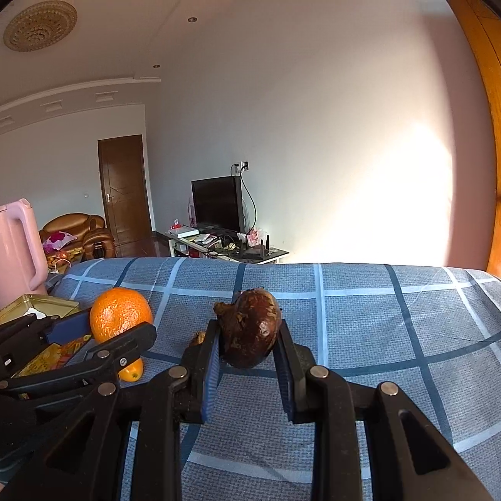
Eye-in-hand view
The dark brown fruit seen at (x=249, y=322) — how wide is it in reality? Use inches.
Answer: 1.1in
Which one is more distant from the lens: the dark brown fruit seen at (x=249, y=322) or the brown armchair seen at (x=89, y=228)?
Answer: The brown armchair
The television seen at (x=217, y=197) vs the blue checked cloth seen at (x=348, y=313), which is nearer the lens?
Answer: The blue checked cloth
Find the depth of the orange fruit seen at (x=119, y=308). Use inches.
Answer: 5.5in
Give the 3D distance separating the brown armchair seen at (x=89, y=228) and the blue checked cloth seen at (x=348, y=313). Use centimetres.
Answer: 395.4cm
